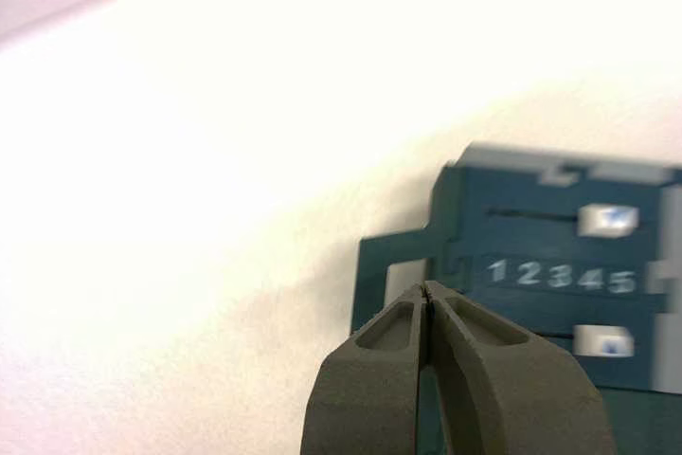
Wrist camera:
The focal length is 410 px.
[request] Length of the bottom slider (longest side)? Use a full sentence.
[reply] Physically, the bottom slider is about 30 millimeters in length.
[request] Looking at this photo, what's the depth of the bottom slider? Use a full sentence.
[reply] The depth of the bottom slider is 193 millimeters.
[request] Give me the width of the bottom slider, please. Use a full sentence.
[reply] Edge to edge, the bottom slider spans 15 millimeters.
